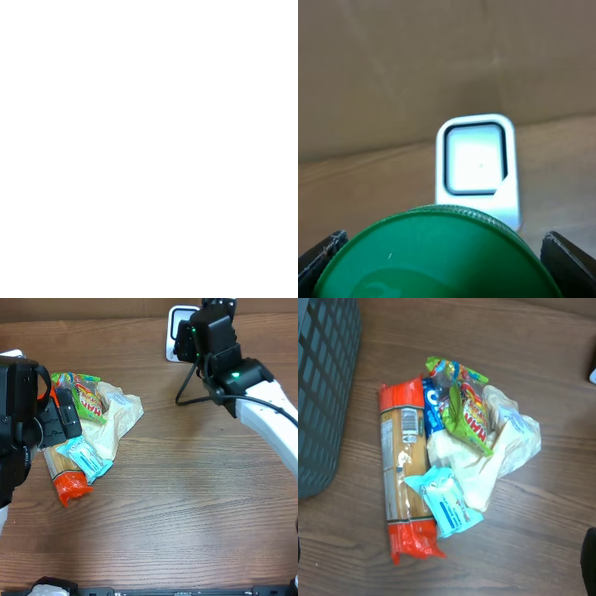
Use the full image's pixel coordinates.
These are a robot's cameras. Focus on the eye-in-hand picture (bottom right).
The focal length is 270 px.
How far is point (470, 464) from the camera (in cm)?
42.5
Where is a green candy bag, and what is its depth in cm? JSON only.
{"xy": [467, 410], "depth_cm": 39.8}
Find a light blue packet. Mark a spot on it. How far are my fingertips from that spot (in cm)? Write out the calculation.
Where the fingertips would meet: at (434, 542), depth ≈ 9.5 cm
Light blue packet: at (445, 501), depth ≈ 39.8 cm
Ahead = object depth - fingertip depth = 39.8 - 9.5 = 30.3 cm
Right of the fingertips ≈ 1.2 cm
Down from the fingertips ≈ 4.6 cm
Distance = sqrt(ahead^2 + right^2 + down^2) = sqrt(30.3^2 + 1.2^2 + 4.6^2) = 30.7 cm
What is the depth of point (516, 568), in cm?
42.9
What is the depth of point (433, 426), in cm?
45.0
